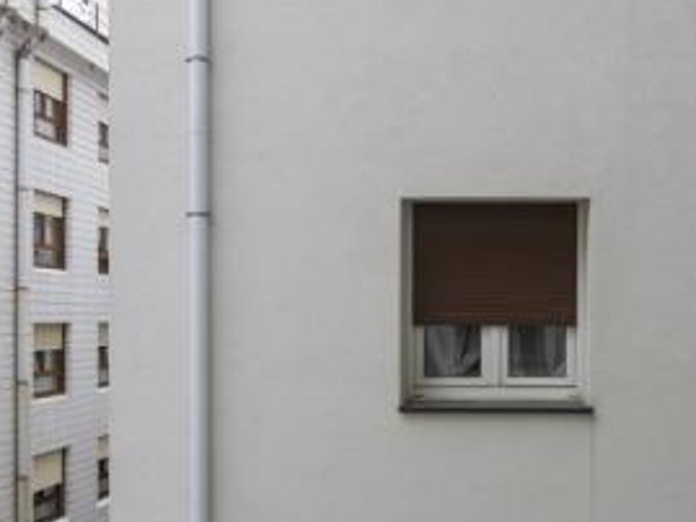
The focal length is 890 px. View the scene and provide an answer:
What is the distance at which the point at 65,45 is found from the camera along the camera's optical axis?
61.6 feet

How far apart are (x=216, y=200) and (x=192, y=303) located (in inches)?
21.0

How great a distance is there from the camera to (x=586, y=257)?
4.48 m

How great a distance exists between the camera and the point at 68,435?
62.4ft

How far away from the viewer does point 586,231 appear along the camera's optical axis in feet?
14.7

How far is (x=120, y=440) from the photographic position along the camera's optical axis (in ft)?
15.4

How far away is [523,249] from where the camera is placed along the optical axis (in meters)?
4.56

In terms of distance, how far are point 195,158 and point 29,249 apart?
13575mm

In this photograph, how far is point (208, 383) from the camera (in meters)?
4.63

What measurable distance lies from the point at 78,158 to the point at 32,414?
5.45m

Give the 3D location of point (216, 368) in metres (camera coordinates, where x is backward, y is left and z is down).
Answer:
(-4.66, 0.65, 0.55)

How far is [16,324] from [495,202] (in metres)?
14.2

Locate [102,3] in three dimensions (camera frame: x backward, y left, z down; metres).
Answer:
(-22.51, 5.57, -5.95)

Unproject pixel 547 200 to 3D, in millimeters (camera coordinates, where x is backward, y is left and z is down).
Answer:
(-4455, -1009, -309)

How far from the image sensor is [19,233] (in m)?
17.2

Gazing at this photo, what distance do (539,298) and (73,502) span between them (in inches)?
659

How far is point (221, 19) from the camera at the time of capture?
187 inches

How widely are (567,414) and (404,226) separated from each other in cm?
127
